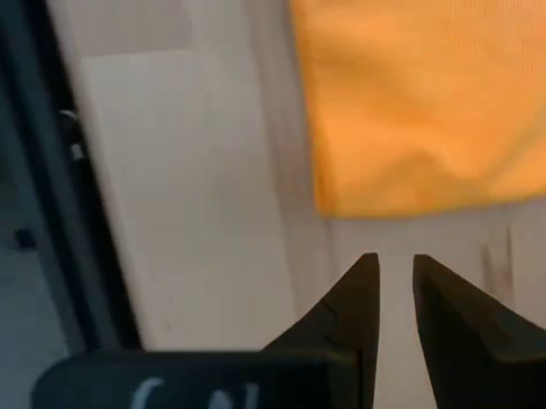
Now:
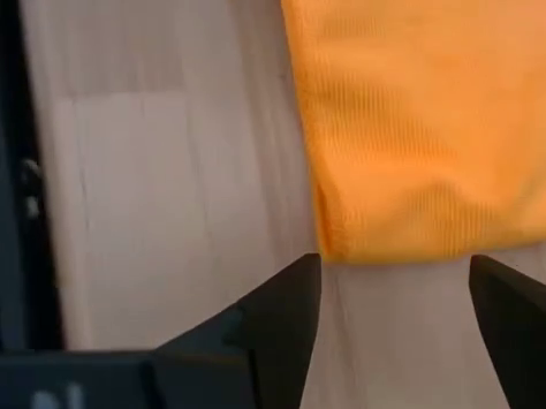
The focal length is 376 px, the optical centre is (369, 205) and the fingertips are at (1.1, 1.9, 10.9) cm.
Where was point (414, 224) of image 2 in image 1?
[397, 185]
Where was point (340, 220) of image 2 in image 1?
[333, 179]
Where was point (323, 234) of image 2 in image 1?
[318, 189]
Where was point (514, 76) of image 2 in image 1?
[515, 42]
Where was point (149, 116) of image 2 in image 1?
[163, 71]
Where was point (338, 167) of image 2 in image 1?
[333, 131]
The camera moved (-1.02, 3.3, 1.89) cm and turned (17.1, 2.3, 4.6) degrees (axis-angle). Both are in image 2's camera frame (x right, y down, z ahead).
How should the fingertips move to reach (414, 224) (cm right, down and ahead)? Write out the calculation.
In image 1: (397, 185)
Lens distortion: small
Without the rotation = (397, 185) rotated by (-17.1, -2.3, -4.6) degrees = (385, 297)
Disparity in y = 297 - 224 = 73 px
Pixels from centre = 297 - 205 = 92 px
Depth = (focal length * move down - pixels from centre * move ahead) / disparity = (376 * 3.3 - 92 * 1.89) / 73 = (1240.8 - 173.88) / 73 = 1066.92 / 73 = 14.6 cm
Right of the camera = (x - centre x) * depth / focal length = (414 - 369) * 14.6 / 376 = 1.7 cm
Down from the camera = (y - centre y) * depth / focal length = (224 - 205) * 14.6 / 376 = 0.7 cm
From the fingertips = (right, down, depth) - fingertips = (1.7, 0.7, 14.6) - (1.1, 1.9, 10.9) = (0.6, -1.2, 3.7) cm
Would closing now pinch that exact spot? no
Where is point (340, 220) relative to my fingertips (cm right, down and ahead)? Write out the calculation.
In image 1: (333, 179)
Lens distortion: small
Without the rotation = (333, 179) rotated by (-17.1, -2.3, -4.6) degrees = (319, 297)
Disparity in y = 297 - 220 = 77 px
Pixels from centre = 297 - 205 = 92 px
Depth = (focal length * move down - pixels from centre * move ahead) / disparity = (376 * 3.3 - 92 * 1.89) / 77 = (1240.8 - 173.88) / 77 = 1066.92 / 77 = 13.9 cm
Right of the camera = (x - centre x) * depth / focal length = (340 - 369) * 13.9 / 376 = -1.1 cm
Down from the camera = (y - centre y) * depth / focal length = (220 - 205) * 13.9 / 376 = 0.6 cm
From the fingertips = (right, down, depth) - fingertips = (-1.1, 0.6, 13.9) - (1.1, 1.9, 10.9) = (-2.2, -1.3, 3.0) cm
Would closing now pinch that exact spot? no
